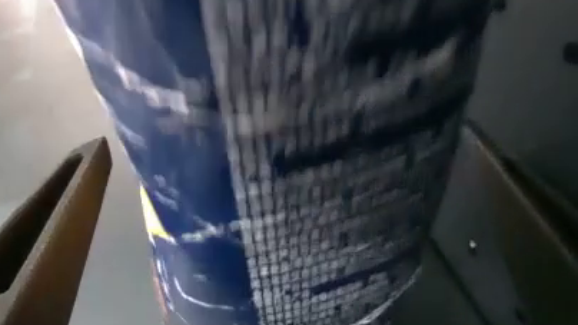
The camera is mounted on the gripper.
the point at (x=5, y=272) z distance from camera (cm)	8.0
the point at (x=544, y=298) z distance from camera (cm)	9.2
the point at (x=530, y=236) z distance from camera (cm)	9.6
